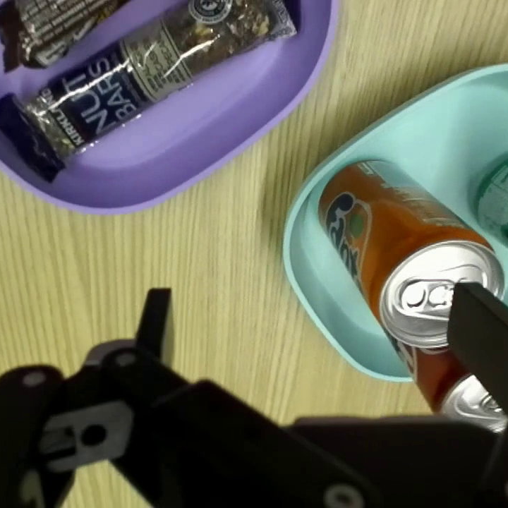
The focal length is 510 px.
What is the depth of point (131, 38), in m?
0.238
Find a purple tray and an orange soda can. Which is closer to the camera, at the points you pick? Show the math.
Purple tray: at (152, 159), depth ≈ 28.3 cm
Orange soda can: at (412, 251), depth ≈ 21.0 cm
Depths: 21.0 < 28.3
Answer: orange soda can
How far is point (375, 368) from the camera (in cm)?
34.9
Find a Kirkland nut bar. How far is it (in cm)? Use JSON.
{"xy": [205, 30], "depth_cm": 23.3}
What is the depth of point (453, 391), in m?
0.223
